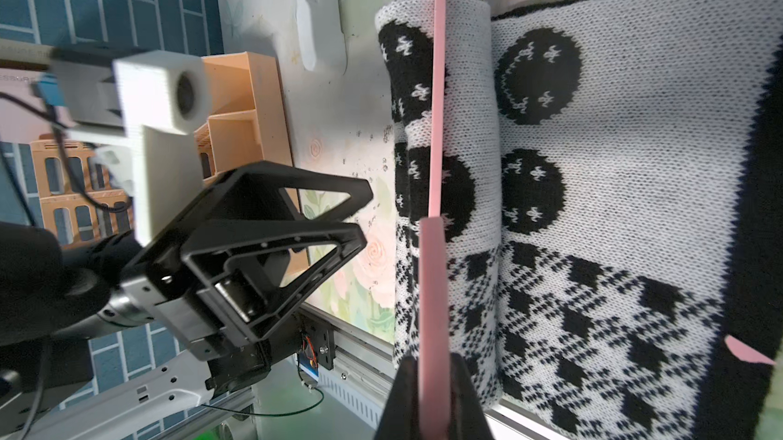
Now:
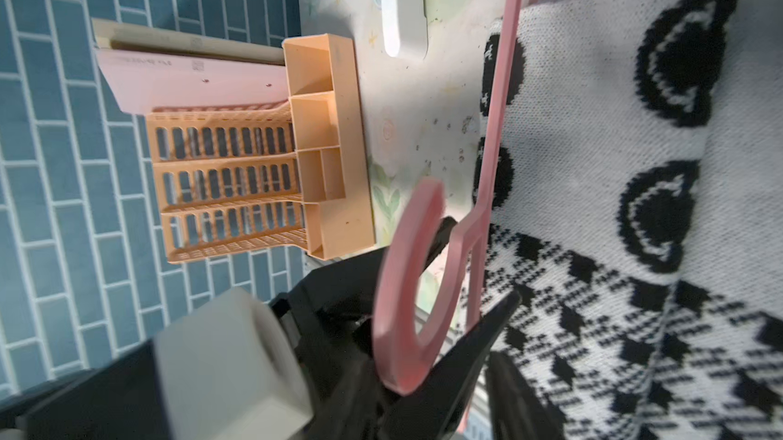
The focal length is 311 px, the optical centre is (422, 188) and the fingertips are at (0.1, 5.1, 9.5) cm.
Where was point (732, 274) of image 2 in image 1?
[616, 246]
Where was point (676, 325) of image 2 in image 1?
[578, 301]
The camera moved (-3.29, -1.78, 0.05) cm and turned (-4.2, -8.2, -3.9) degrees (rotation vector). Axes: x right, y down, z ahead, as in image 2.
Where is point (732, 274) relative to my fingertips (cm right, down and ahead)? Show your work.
In image 1: (616, 246)
Lens distortion: small
Without the rotation = (616, 246) rotated by (4.2, 8.2, 3.9) degrees = (677, 243)
Disparity in x = 677 − 732 = -55 px
Pixels from centre = 677 − 422 = 255 px
Depth = (focal length × move right − pixels from centre × move ahead) / disparity = (311 × (-3.29) − 255 × 0.05) / (-55) = (-1023.19 − 12.75) / (-55) = -1035.94 / (-55) = 18.8 cm
Right of the camera ≈ 18.8 cm
Down from the camera ≈ 4.8 cm
From the fingertips = (right, down, depth) − fingertips = (18.8, 4.8, 18.8) − (0.1, 5.1, 9.5) = (18.7, -0.3, 9.3) cm
Between the fingers? no
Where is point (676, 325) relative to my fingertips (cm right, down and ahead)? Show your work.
In image 1: (578, 301)
Lens distortion: small
Without the rotation = (578, 301) rotated by (4.2, 8.2, 3.9) degrees = (625, 297)
Disparity in x = 625 − 676 = -51 px
Pixels from centre = 625 − 422 = 203 px
Depth = (focal length × move right − pixels from centre × move ahead) / disparity = (311 × (-3.29) − 203 × 0.05) / (-51) = (-1023.19 − 10.15) / (-51) = -1033.34 / (-51) = 20.3 cm
Right of the camera ≈ 16.6 cm
Down from the camera ≈ 8.3 cm
From the fingertips = (right, down, depth) − fingertips = (16.6, 8.3, 20.3) − (0.1, 5.1, 9.5) = (16.5, 3.2, 10.8) cm
Between the fingers? no
